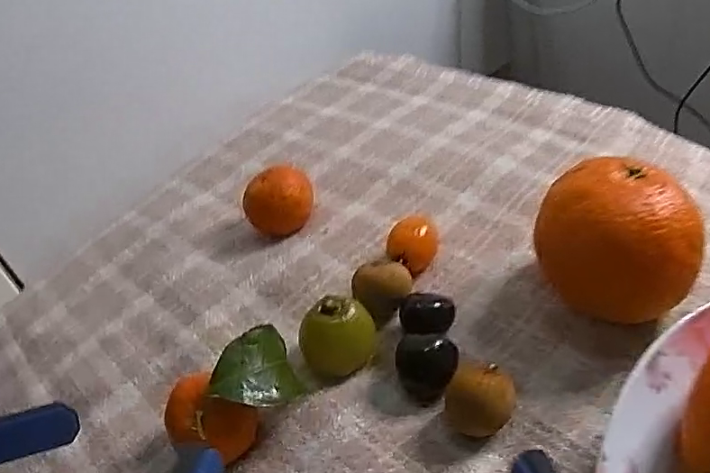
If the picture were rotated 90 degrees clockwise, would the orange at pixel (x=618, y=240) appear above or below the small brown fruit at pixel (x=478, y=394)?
below

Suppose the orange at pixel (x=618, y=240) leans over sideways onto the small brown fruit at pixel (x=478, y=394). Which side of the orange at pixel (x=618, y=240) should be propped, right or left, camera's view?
left

